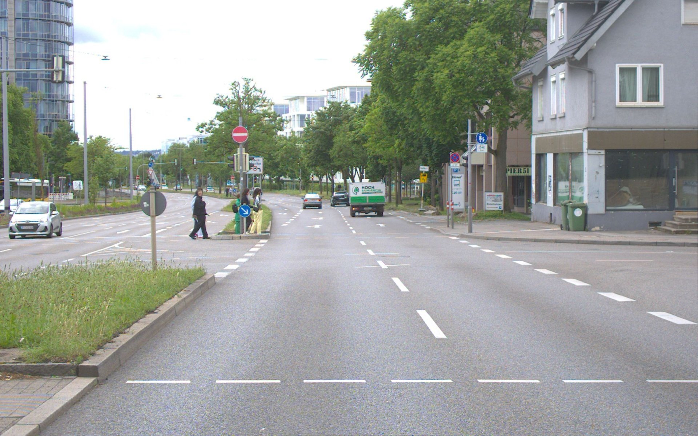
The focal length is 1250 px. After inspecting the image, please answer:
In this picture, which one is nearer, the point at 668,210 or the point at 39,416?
the point at 39,416

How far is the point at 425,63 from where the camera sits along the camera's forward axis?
60.8 metres

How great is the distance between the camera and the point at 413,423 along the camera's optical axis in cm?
839

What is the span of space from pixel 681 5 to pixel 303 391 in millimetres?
36968

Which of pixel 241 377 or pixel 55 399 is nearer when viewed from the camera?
pixel 55 399

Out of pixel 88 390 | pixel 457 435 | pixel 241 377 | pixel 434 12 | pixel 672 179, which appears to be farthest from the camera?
pixel 434 12

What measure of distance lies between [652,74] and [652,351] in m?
32.8

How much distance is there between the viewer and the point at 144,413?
28.5 feet

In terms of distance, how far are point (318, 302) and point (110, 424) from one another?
29.0ft

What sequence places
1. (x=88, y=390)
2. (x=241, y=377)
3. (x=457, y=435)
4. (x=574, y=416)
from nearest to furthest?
(x=457, y=435)
(x=574, y=416)
(x=88, y=390)
(x=241, y=377)

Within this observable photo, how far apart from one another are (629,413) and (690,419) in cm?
43

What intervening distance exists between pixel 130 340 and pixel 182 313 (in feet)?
9.96

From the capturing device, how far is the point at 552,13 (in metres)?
51.3

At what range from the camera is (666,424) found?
8454 mm

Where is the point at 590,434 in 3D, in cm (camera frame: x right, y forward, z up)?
(159, 814, -143)

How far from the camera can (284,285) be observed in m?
20.1

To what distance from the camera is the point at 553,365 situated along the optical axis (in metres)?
11.3

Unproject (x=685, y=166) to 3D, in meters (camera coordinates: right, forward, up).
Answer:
(11.90, 43.79, 1.63)

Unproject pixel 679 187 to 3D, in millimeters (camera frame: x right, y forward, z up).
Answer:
(11708, 43832, 926)

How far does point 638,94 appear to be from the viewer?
43901mm

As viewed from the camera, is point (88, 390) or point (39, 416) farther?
point (88, 390)

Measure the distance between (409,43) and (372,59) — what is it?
2.56 m

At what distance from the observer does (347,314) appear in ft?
50.7
